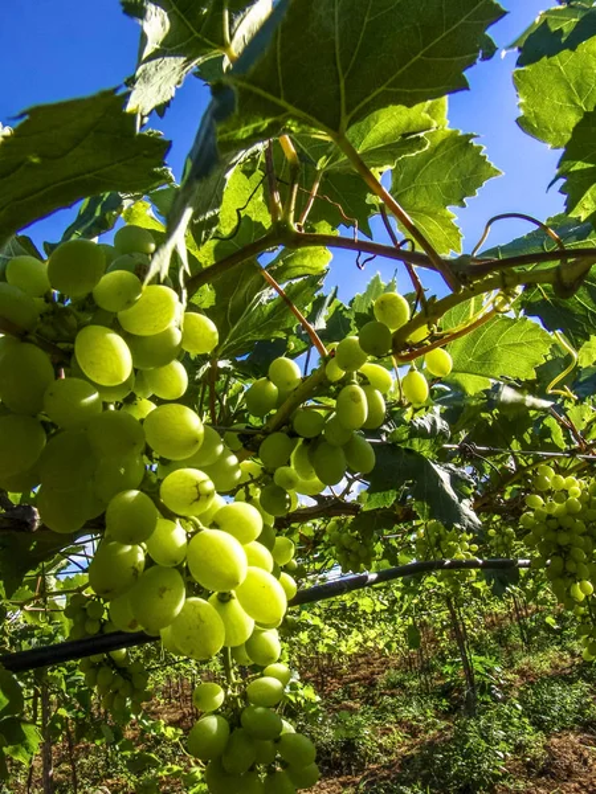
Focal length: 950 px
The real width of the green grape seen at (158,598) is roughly 1.9cm.
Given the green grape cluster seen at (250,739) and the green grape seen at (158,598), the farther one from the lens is the green grape cluster.
